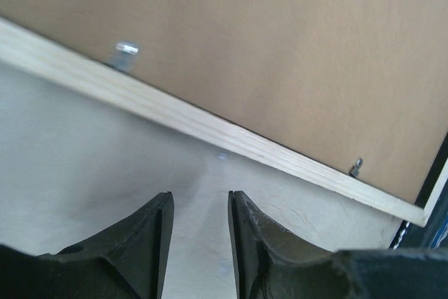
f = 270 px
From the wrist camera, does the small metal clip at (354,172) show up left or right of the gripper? It's right for the small metal clip at (354,172).
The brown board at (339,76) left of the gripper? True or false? false
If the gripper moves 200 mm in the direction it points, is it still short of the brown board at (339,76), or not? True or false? false
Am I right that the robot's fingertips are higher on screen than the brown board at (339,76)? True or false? False.
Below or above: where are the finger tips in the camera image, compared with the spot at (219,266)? In the camera image, the finger tips are above the spot at (219,266).
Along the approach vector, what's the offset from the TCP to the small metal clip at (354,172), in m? Estimated 0.054 m.
